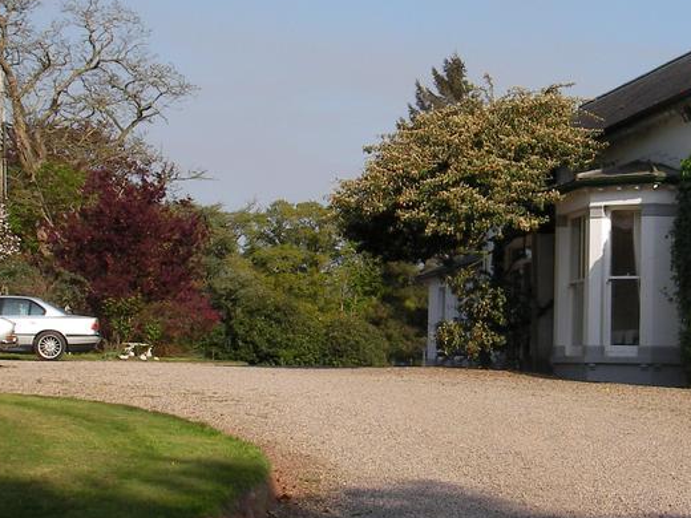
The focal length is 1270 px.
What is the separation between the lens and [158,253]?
30927mm

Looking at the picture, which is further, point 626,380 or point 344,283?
point 344,283

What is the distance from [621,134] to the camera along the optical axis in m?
23.8

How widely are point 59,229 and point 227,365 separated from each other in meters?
14.5

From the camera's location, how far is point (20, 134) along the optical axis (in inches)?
1763

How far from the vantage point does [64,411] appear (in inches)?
510

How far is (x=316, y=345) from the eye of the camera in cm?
2772

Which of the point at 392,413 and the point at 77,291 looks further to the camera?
the point at 77,291

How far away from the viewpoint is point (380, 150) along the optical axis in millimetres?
23834

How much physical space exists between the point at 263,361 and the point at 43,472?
61.0 feet

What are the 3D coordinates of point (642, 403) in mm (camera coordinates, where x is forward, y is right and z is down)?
(16251, 3862, 1878)

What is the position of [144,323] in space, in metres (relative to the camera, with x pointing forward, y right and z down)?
(31.17, -4.85, 1.56)

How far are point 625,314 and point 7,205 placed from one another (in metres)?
25.1

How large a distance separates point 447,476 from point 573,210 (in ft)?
38.0

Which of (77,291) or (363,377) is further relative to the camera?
(77,291)

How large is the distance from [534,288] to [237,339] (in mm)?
7464

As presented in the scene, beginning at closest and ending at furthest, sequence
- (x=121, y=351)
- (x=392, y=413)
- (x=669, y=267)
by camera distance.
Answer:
1. (x=392, y=413)
2. (x=669, y=267)
3. (x=121, y=351)

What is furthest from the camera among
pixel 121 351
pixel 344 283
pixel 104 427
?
pixel 344 283

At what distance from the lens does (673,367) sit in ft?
66.5

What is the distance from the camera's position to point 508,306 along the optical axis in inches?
935

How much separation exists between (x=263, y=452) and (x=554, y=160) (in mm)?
12397

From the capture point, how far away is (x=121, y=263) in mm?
30804

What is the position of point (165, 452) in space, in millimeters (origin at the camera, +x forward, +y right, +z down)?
(10615, -1481, 1599)
